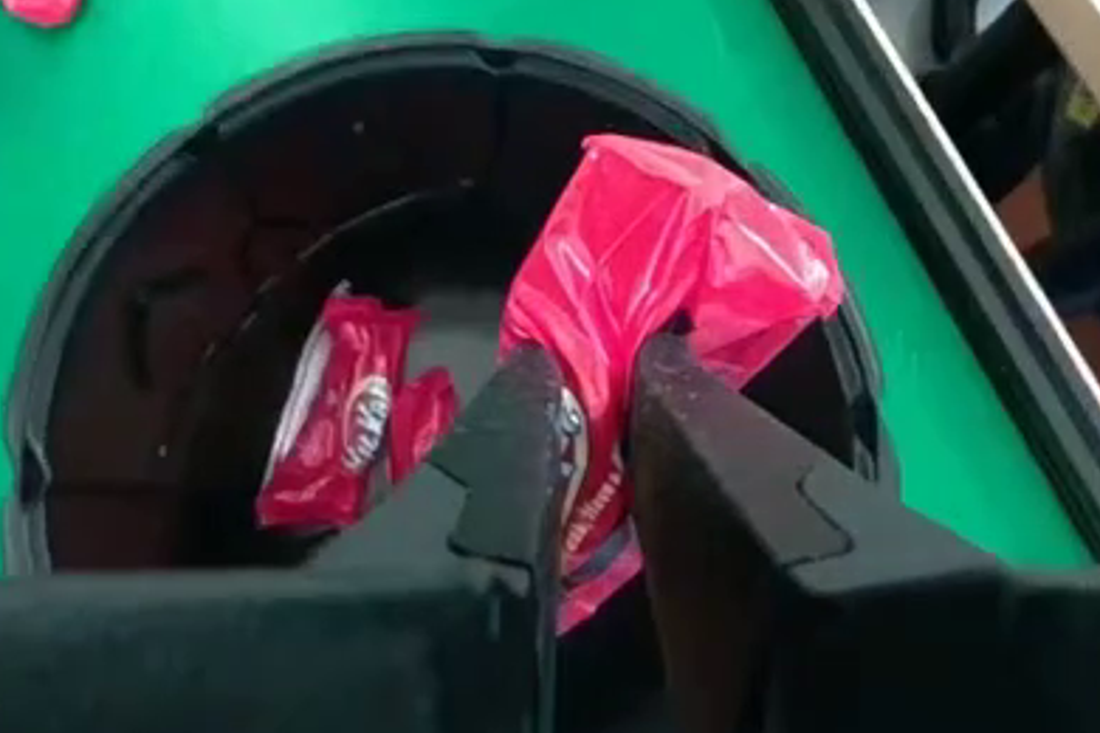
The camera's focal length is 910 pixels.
**Question:** Could you tell me the width of the red candy packet at pixel (351, 359)?
Options: 0.031 m | 0.016 m
**Answer:** 0.031 m

**Question:** How long do you think the red candy packet at pixel (351, 359) is?
Options: 0.031 m | 0.047 m | 0.071 m | 0.107 m
**Answer:** 0.071 m

